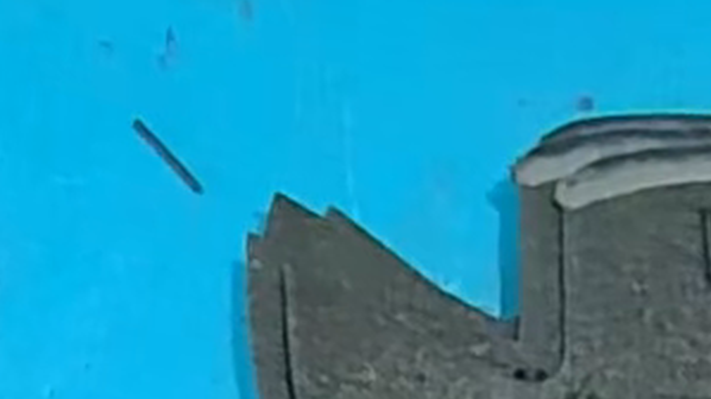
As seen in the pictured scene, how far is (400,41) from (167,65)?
0.057 meters

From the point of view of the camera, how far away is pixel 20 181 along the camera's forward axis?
1.016 feet

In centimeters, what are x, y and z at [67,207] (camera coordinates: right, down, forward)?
(-6.6, 0.2, 30.8)

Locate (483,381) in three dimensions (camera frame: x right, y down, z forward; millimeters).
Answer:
(27, 39, 283)

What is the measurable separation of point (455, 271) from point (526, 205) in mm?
22

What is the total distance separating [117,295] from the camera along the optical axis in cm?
30.2

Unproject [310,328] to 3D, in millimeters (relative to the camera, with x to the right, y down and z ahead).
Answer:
(-10, 28, 283)

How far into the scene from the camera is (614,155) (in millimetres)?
305

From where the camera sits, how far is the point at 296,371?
10.99 inches

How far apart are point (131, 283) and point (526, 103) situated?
0.338ft

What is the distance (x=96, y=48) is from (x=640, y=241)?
136mm

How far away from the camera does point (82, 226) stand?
1.005ft

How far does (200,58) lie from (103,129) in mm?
30

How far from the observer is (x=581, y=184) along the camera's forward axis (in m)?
0.299

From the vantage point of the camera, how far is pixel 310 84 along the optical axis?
0.322 meters

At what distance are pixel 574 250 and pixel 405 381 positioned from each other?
0.048 m

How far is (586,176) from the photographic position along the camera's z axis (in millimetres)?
300

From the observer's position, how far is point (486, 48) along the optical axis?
329 millimetres
